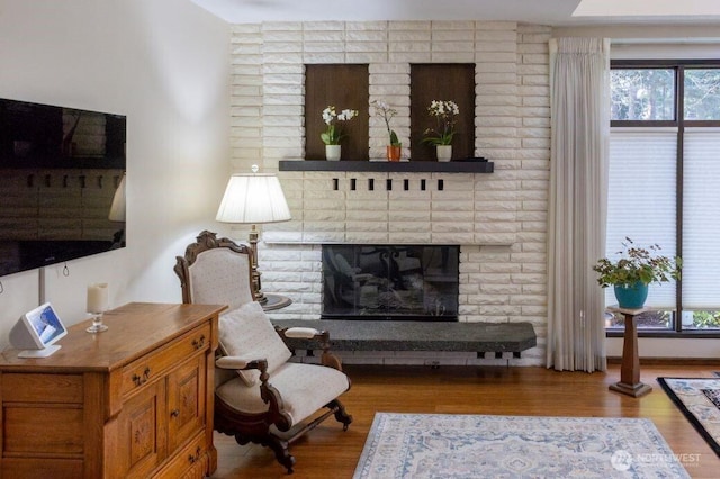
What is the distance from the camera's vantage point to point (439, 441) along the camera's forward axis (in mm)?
3939

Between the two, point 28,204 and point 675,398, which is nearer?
point 28,204

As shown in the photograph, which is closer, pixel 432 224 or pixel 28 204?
pixel 28 204

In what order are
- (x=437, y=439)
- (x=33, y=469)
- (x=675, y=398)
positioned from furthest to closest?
1. (x=675, y=398)
2. (x=437, y=439)
3. (x=33, y=469)

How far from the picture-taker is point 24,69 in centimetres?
288

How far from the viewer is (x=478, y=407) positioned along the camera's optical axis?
4.54 m

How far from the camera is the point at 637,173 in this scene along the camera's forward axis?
5.59 meters

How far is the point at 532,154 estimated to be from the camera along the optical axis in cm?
539

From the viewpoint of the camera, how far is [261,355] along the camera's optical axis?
389 cm

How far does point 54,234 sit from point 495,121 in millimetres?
3414

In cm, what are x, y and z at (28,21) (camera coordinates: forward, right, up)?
(290, -135, 89)

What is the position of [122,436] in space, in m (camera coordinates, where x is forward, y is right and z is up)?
(2.61, -0.87, -0.73)

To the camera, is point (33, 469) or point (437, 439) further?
point (437, 439)

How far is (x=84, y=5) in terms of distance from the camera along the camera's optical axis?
3.32 metres

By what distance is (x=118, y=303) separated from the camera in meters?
3.73

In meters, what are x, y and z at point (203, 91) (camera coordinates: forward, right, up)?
(4.88, -1.08, 1.02)

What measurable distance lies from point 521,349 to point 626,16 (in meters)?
2.53

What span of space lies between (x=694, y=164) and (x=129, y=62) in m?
4.26

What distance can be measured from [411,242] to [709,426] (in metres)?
2.34

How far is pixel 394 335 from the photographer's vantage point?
16.4ft

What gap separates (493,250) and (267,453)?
8.06ft

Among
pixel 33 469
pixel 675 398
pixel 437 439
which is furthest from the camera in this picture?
pixel 675 398

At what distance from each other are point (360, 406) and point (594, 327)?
1.97 m
